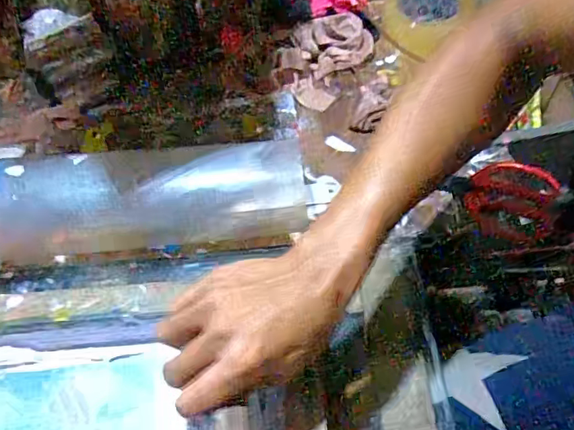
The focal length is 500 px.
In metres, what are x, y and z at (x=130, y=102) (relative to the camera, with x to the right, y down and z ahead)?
(-0.185, -0.133, 0.598)

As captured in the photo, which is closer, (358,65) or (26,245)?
(26,245)

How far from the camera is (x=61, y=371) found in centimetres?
42.2

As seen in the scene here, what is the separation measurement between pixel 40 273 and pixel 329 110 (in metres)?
0.359

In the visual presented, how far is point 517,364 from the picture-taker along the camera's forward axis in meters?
0.446

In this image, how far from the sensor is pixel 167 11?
2.210 feet

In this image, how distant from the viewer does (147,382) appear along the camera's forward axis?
0.410 m

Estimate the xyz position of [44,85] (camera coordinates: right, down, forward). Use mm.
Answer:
(-281, -149, 587)

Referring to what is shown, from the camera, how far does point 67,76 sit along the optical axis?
1.955 ft

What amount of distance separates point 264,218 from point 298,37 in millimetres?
255

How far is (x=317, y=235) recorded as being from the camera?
0.351m

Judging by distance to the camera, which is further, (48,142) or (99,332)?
(48,142)

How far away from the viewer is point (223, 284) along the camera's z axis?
1.056 ft

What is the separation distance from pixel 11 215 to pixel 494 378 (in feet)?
1.513

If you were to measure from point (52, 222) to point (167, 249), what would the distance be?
108 millimetres

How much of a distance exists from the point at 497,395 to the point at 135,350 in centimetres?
32.1

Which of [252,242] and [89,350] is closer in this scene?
[89,350]

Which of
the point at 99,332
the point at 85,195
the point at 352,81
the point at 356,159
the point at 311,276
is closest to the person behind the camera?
the point at 311,276

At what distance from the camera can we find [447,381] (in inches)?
17.57

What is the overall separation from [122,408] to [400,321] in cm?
25.4

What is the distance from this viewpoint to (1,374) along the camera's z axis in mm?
422

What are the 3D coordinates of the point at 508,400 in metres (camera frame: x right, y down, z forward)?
(0.196, 0.164, 0.438)

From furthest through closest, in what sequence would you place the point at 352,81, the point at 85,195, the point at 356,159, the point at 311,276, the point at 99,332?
the point at 352,81
the point at 356,159
the point at 85,195
the point at 99,332
the point at 311,276
